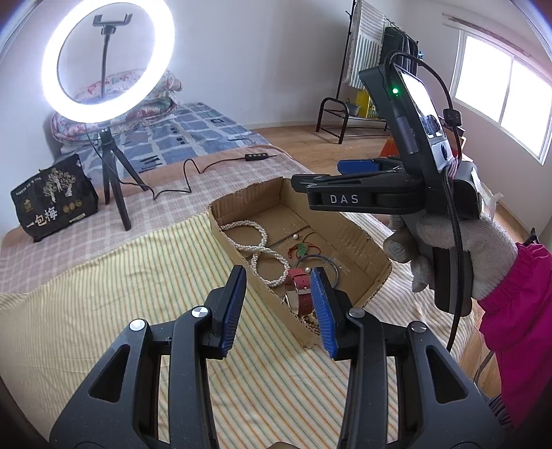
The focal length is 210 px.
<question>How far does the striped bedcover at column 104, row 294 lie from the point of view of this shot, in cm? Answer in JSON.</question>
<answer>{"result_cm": 23.1}</answer>
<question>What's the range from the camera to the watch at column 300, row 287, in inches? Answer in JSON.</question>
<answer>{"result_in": 9.0}</answer>
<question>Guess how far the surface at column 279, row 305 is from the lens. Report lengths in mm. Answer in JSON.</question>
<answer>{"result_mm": 224}</answer>
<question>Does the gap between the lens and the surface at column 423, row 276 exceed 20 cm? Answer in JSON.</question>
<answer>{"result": false}</answer>
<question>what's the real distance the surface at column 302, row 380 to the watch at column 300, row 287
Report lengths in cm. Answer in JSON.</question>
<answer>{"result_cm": 11.8}</answer>
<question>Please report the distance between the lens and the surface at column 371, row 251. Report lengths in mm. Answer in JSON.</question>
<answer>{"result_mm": 307}</answer>
